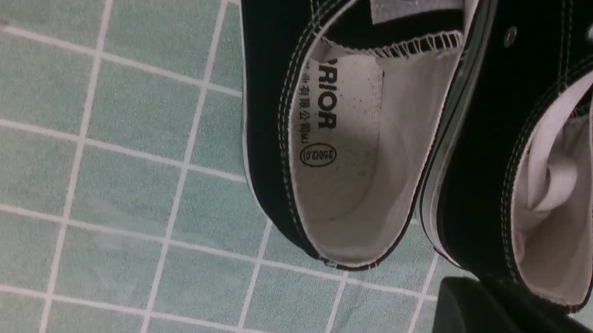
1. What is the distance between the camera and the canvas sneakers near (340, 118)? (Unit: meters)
0.26 m.
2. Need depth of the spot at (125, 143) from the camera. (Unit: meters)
0.26 m.
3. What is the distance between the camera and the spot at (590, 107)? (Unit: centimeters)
23 cm.
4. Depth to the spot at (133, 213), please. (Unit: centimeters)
27 cm.
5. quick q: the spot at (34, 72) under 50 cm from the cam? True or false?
True.
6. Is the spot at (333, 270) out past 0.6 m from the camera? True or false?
False.
